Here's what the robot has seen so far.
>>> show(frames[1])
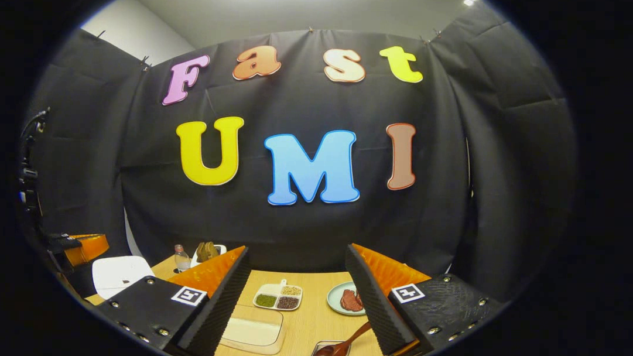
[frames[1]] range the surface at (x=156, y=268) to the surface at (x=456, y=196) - 142.9 centimeters
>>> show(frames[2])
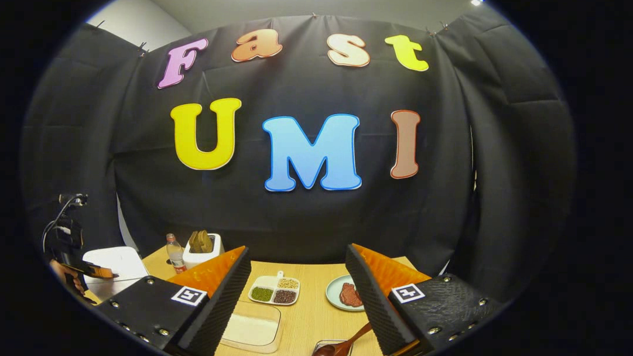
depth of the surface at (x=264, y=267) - 65.7 centimeters
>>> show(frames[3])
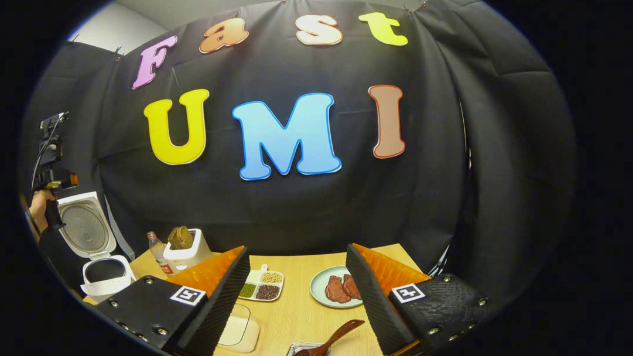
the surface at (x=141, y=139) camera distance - 55.3 centimeters
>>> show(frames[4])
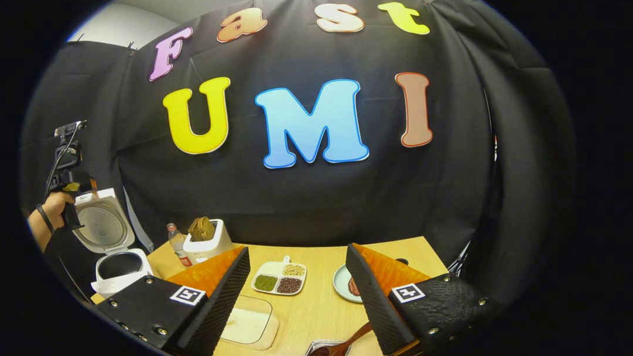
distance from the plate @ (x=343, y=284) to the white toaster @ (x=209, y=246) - 40.1 centimeters
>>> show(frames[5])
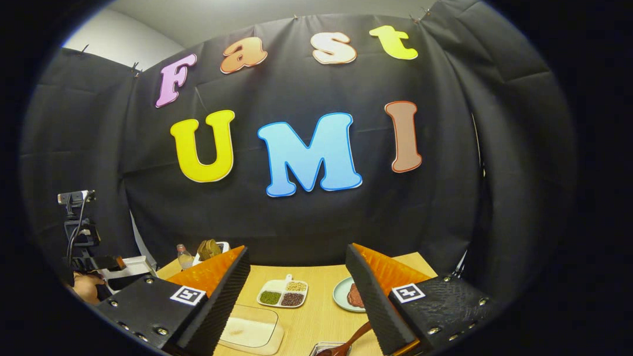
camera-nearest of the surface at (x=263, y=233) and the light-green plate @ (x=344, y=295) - the light-green plate @ (x=344, y=295)
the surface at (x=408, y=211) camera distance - 69.5 centimeters
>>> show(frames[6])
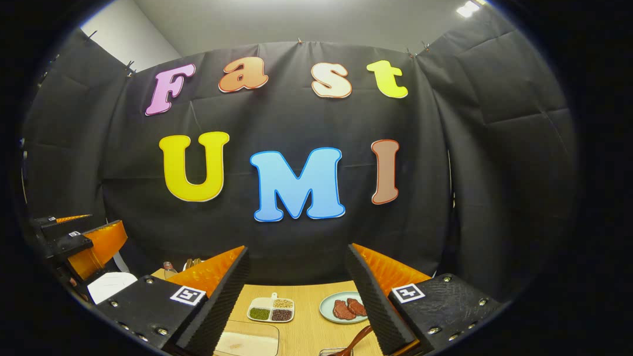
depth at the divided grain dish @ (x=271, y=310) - 49.9 centimeters
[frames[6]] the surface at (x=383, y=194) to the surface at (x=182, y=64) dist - 130.5 centimeters
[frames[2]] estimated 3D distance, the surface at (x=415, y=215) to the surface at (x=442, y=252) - 28.4 centimeters
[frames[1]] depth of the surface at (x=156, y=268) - 53.1 centimeters
